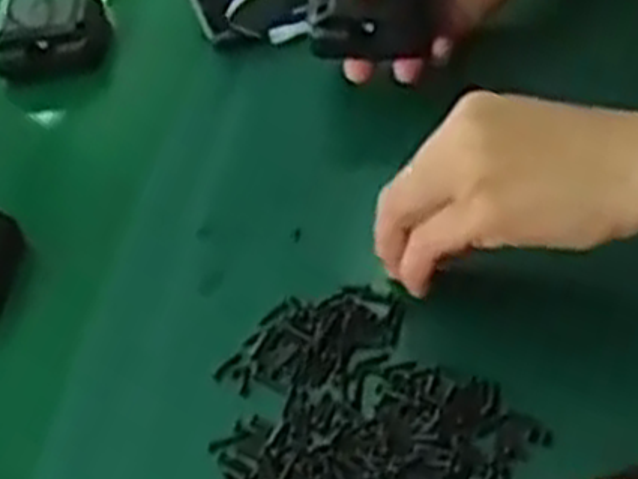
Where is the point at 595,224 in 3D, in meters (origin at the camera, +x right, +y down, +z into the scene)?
(0.108, -0.006, 0.463)

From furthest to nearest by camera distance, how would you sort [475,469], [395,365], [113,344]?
[113,344] → [395,365] → [475,469]

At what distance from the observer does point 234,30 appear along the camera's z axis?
28.60 inches

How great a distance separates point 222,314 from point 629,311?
189mm

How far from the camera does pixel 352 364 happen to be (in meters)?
0.517

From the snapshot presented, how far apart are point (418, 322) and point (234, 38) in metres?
0.272

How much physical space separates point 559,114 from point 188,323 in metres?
0.205

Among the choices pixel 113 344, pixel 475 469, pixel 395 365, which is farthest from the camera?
pixel 113 344

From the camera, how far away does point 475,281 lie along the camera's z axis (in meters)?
0.553

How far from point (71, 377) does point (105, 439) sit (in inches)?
1.94

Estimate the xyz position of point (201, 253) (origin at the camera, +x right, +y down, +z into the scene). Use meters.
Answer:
(-0.057, 0.007, 0.603)

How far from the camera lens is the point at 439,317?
1.753 ft

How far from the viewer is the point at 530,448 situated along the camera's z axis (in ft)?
1.508

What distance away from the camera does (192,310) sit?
58.0cm

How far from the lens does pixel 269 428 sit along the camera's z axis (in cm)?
49.5

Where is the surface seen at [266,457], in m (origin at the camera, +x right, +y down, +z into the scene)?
(-0.020, 0.085, 0.478)

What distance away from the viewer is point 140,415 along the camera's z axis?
53.1 cm

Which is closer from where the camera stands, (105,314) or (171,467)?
(171,467)

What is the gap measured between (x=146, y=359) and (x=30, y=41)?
0.906 feet

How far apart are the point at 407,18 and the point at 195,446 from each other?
10.75 inches

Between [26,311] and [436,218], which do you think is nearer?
[436,218]

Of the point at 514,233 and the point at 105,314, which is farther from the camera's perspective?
the point at 105,314

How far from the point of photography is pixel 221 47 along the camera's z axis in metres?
0.737
